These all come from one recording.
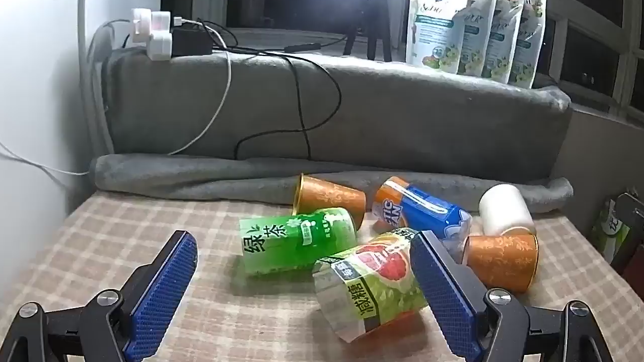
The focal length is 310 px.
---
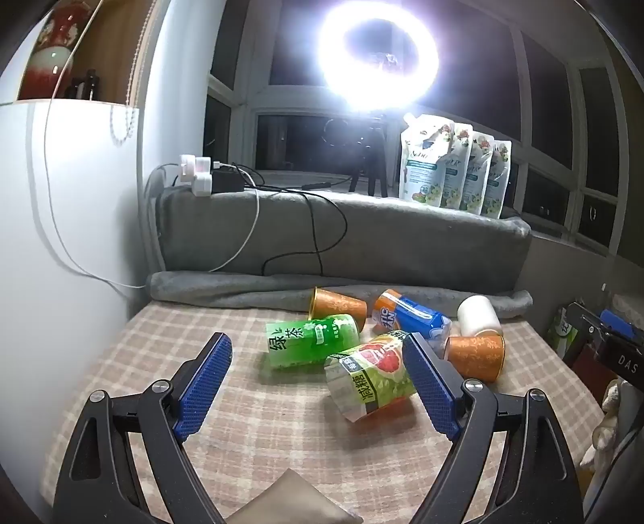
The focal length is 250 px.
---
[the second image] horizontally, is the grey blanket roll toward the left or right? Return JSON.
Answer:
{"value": "left"}
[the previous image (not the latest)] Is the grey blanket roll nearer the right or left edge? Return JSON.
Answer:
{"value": "left"}
